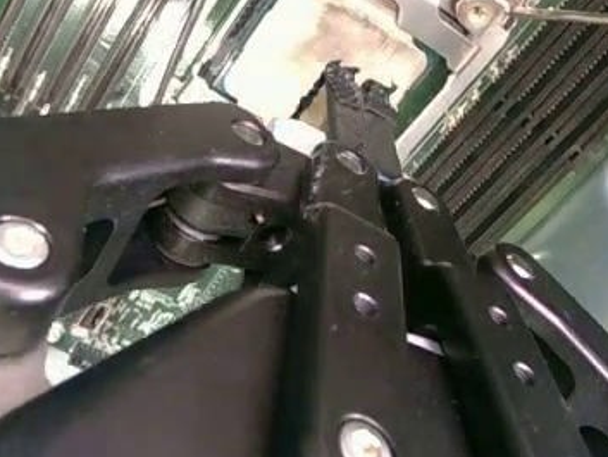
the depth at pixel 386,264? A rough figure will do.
9 centimeters
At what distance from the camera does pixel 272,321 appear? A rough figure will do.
8 centimeters
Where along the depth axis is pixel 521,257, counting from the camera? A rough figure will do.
12 centimeters
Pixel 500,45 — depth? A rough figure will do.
18 centimeters
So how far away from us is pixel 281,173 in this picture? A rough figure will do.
12 centimeters
